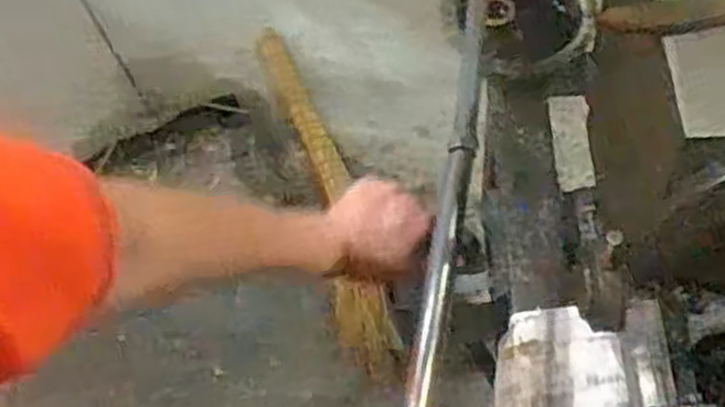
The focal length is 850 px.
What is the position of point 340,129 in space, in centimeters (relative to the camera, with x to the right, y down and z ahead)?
(-4.1, -14.4, 167.1)

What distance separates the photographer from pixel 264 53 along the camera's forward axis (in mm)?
1722

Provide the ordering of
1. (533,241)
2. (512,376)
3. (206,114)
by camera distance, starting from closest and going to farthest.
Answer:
(512,376), (533,241), (206,114)

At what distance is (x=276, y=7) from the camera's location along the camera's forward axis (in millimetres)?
1920

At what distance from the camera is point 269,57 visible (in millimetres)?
1726

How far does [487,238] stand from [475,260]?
22 mm

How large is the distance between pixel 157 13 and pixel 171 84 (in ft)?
1.026

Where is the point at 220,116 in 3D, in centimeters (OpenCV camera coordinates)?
(-26.1, -16.3, 162.7)

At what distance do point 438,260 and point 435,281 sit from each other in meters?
0.013

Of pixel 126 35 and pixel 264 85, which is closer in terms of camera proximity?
pixel 264 85

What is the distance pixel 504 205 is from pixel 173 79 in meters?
1.152

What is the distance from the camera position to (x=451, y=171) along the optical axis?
55.0cm

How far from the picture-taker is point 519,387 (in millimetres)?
632

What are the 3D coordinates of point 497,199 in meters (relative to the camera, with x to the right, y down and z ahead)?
(0.120, -0.004, 0.746)

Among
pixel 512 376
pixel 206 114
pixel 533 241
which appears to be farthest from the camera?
pixel 206 114

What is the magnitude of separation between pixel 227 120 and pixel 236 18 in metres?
0.420

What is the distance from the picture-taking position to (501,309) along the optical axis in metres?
0.705

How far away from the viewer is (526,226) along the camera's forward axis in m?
0.714

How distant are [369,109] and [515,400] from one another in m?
1.164

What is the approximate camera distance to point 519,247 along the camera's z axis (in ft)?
2.341

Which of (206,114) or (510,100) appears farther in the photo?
(206,114)

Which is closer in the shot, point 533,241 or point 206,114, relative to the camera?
point 533,241

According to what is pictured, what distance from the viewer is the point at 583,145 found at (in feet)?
2.277
